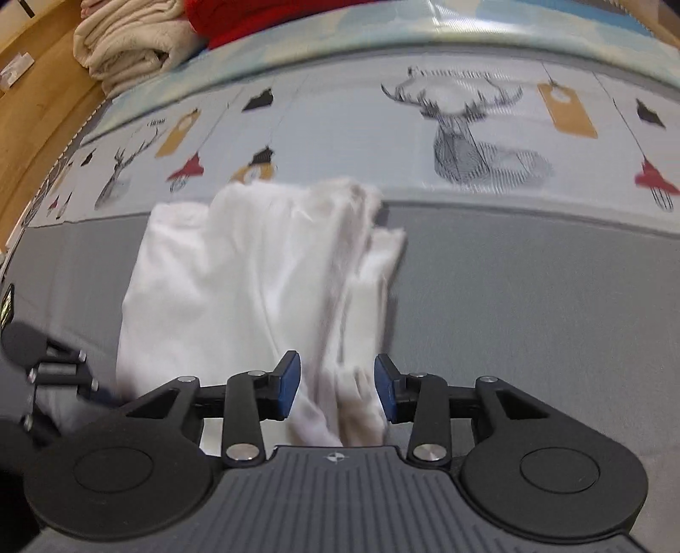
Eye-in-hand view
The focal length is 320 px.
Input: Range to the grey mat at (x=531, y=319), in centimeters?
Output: Estimated at 20.5 cm.
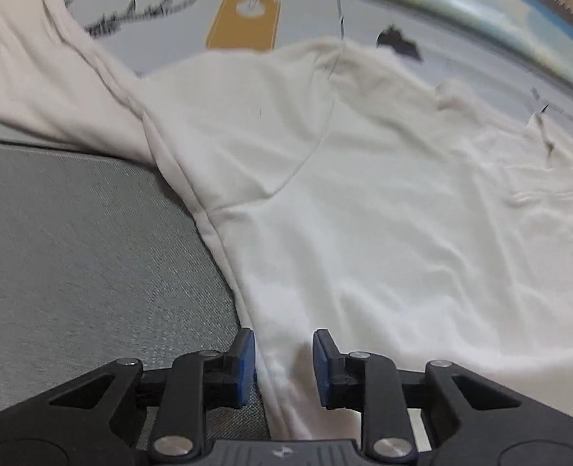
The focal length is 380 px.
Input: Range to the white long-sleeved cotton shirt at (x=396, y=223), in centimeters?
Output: Estimated at 21.3 cm.
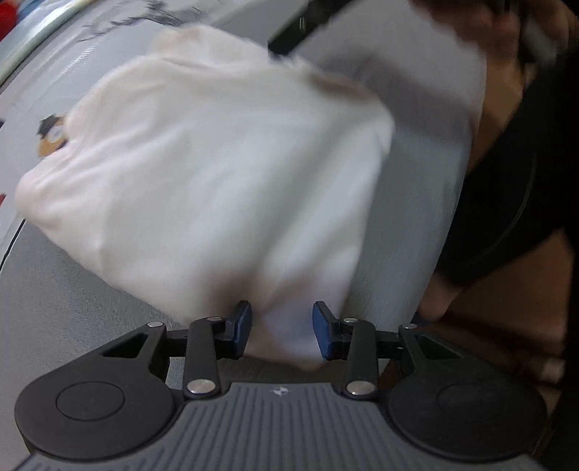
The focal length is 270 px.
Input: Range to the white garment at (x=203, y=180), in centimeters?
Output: Estimated at 14.3 cm.
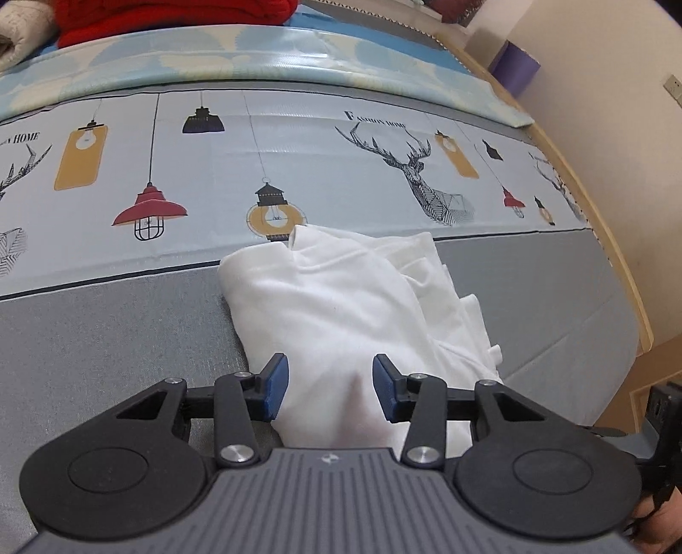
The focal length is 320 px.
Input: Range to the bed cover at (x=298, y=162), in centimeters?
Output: Estimated at 38.9 cm.
